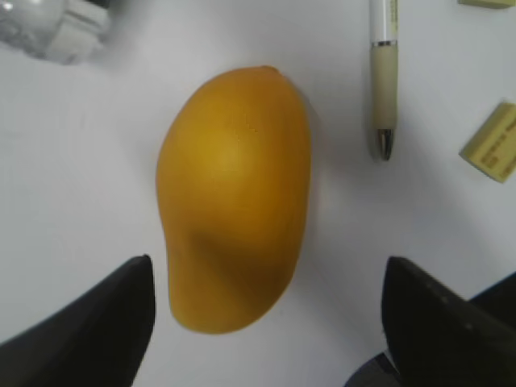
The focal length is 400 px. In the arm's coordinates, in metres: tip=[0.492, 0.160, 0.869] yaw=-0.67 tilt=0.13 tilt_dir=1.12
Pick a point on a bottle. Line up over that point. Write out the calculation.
Bottle: pixel (61, 31)
Where the gripper would land: (269, 202)
Gap right in the image: about -0.080 m
Gap up in the image: about 0.080 m
Image right, in the arm's axes = (cos(yaw), sin(yaw)) = (cos(-0.67), sin(-0.67)) = (0.784, -0.621)
Image up, in the arm's axes = (-sin(yaw), cos(yaw)) = (0.621, 0.784)
Move = gap right * image right + gap up * image up = -0.080 * (0.784, -0.621) + 0.080 * (0.621, 0.784) = (-0.013, 0.112) m
Target = tip + move = (0.492, 0.160) + (-0.013, 0.112) = (0.479, 0.272) m
Distance to move = sqrt((-0.013)^2 + 0.112^2) = 0.113 m
Lined up before the move (within 0.02 m)? 0.113 >= 0.02, so no
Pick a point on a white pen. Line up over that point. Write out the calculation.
White pen: pixel (384, 105)
Where the gripper would land: (269, 202)
Gap right in the image: about 0.054 m
Gap up in the image: about 0.052 m
Image right, in the arm's axes = (cos(yaw), sin(yaw)) = (cos(-0.67), sin(-0.67)) = (0.784, -0.621)
Image up, in the arm's axes = (-sin(yaw), cos(yaw)) = (0.621, 0.784)
Move = gap right * image right + gap up * image up = 0.054 * (0.784, -0.621) + 0.052 * (0.621, 0.784) = (0.075, 0.007) m
Target = tip + move = (0.492, 0.160) + (0.075, 0.007) = (0.567, 0.167) m
Distance to move = sqrt(0.075^2 + 0.007^2) = 0.075 m
Lined up before the move (within 0.02 m)? 0.075 >= 0.02, so no
